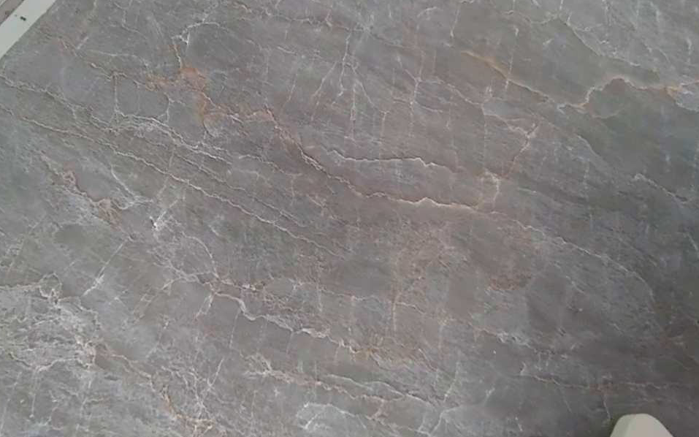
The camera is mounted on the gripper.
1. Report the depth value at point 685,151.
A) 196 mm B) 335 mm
B
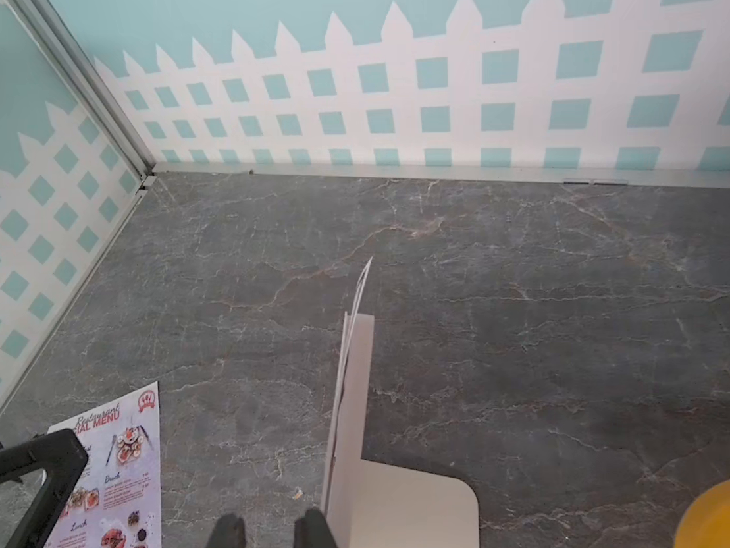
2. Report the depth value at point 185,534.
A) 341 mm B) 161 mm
A
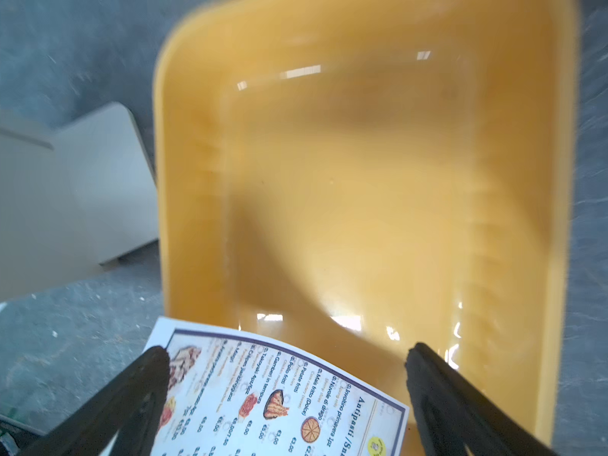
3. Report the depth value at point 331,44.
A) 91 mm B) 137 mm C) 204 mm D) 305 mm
C
